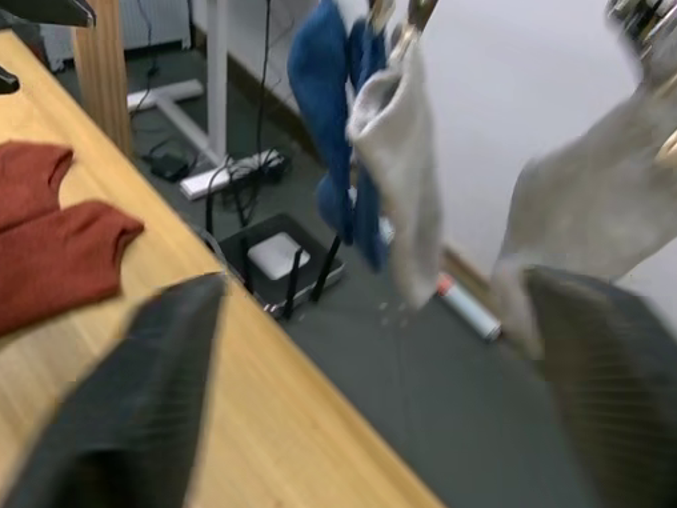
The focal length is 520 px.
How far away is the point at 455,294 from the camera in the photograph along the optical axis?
3.909ft

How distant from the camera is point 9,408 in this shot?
0.858ft

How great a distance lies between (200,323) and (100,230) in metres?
0.297

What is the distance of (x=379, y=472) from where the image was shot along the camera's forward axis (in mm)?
264

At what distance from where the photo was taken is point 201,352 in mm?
85

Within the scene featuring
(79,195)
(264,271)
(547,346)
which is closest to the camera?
(547,346)

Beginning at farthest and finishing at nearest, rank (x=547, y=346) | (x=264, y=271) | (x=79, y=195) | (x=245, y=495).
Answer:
(x=264, y=271) > (x=79, y=195) > (x=245, y=495) > (x=547, y=346)

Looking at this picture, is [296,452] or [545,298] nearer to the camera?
[545,298]

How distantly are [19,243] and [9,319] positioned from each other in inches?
2.41

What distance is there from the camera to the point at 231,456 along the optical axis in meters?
0.260

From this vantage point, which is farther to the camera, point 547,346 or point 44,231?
point 44,231

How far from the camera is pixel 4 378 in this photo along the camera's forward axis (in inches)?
10.71

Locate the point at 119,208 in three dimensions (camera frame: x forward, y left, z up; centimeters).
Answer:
(37.5, 15.9, 3.3)

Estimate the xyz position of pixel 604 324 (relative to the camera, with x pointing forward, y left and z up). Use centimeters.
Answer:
(7.9, -4.0, -1.0)

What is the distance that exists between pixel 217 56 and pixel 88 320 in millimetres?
1033

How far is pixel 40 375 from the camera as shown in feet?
0.907

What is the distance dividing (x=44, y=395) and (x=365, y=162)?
0.205m

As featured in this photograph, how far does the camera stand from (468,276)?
1223 millimetres

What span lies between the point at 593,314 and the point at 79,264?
0.317m

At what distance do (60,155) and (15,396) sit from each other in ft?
0.676

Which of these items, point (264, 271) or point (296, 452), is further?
point (264, 271)

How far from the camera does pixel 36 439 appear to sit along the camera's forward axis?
63 millimetres

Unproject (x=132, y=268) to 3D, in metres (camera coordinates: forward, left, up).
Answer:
(0.337, 0.134, -0.009)
